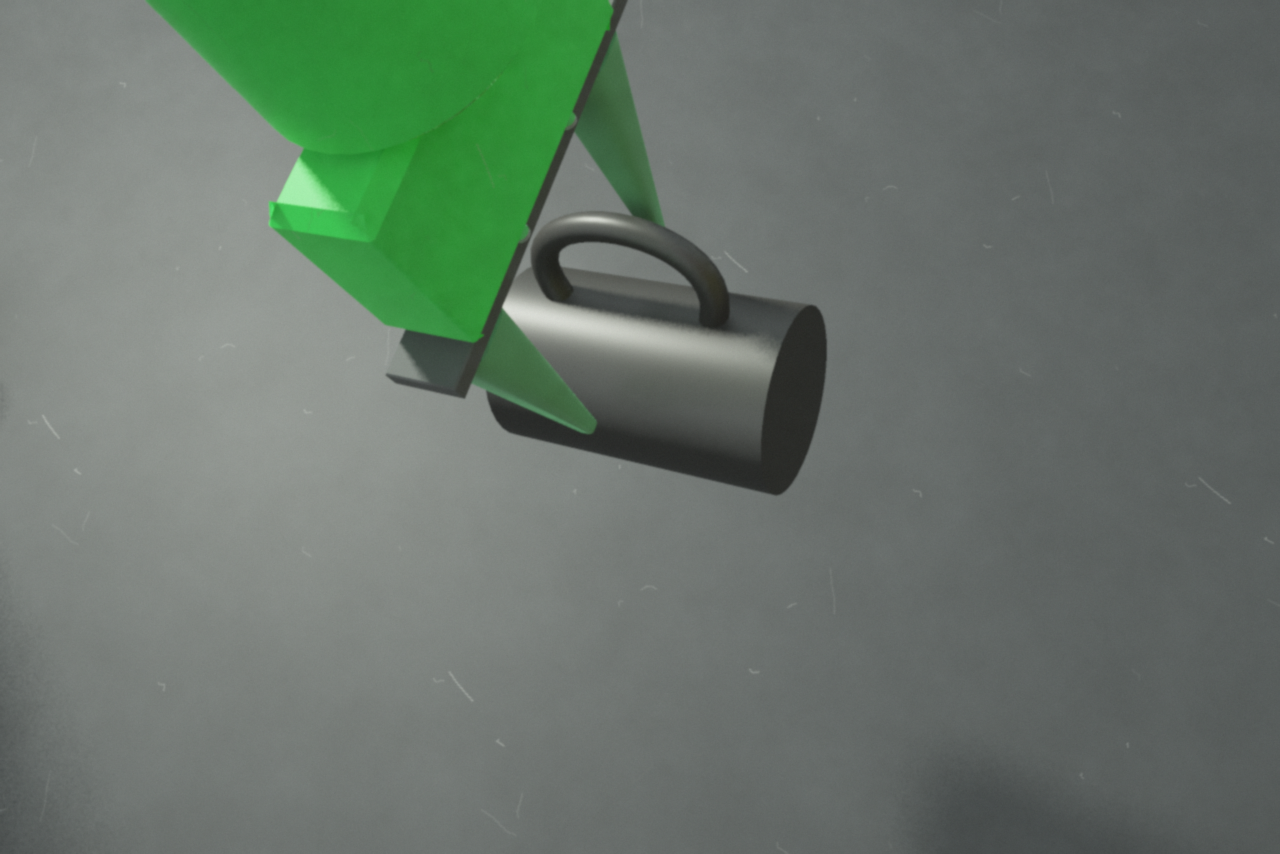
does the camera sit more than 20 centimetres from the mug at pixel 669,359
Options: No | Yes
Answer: Yes
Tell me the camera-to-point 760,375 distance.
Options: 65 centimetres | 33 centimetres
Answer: 33 centimetres
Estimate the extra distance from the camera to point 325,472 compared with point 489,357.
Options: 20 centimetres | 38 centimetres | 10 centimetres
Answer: 38 centimetres
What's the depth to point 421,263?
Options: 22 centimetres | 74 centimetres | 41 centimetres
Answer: 22 centimetres
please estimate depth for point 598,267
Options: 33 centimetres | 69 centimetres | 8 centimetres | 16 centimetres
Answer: 69 centimetres
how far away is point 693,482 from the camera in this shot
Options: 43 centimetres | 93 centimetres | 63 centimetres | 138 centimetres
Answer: 63 centimetres
